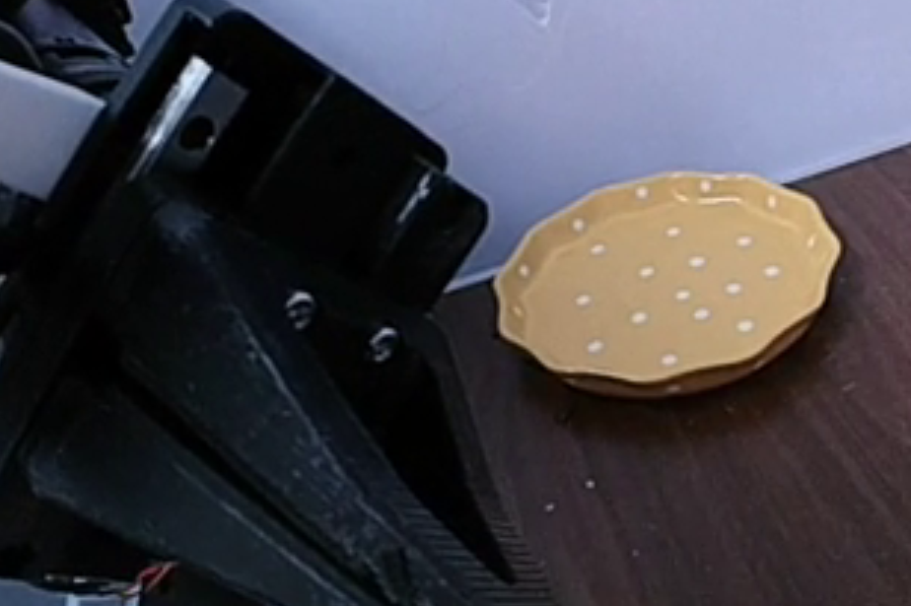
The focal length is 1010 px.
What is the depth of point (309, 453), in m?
0.122
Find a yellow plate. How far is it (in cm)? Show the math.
Location: (661, 288)
Endpoints: (495, 283), (826, 283)
Size in the image = 826 - 495 = 331 px
True size ≈ 18.8 cm
Depth = focal length × true size / size in the image = 1010 × 18.8 / 331 = 57.4 cm
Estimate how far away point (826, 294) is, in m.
0.526
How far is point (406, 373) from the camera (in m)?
0.160
